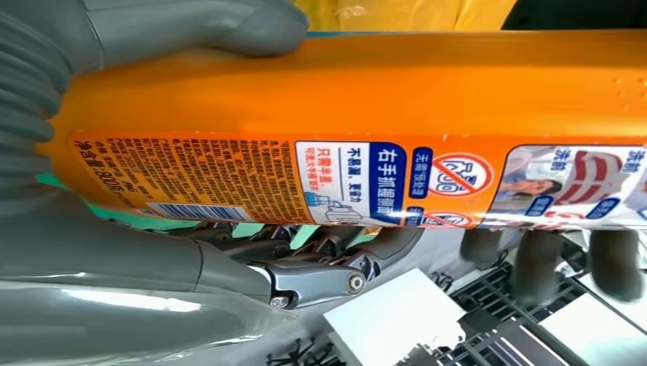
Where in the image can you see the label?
(359, 171)

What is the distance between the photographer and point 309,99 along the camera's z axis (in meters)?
0.093
